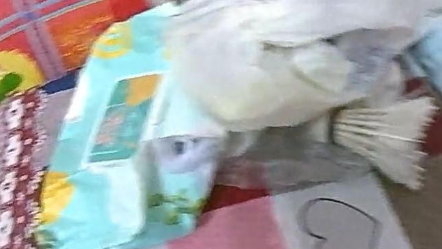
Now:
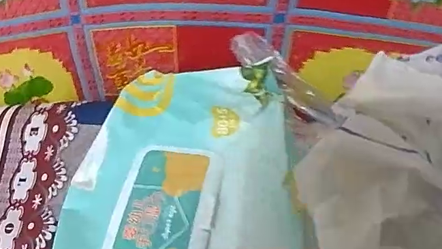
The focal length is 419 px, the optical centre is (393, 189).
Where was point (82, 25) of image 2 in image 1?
[36, 19]
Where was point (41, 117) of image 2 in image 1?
[18, 101]
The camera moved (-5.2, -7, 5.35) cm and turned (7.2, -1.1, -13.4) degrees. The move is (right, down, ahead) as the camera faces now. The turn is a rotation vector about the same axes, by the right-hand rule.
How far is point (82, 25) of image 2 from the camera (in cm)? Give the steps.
Match in image 1: (36, 19)
Lens distortion: too large to triangulate
Depth by eye ≈ 20.9 cm
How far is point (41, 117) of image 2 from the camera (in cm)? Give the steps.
Match in image 1: (18, 101)
Lens distortion: too large to triangulate
Depth by eye ≈ 22.6 cm
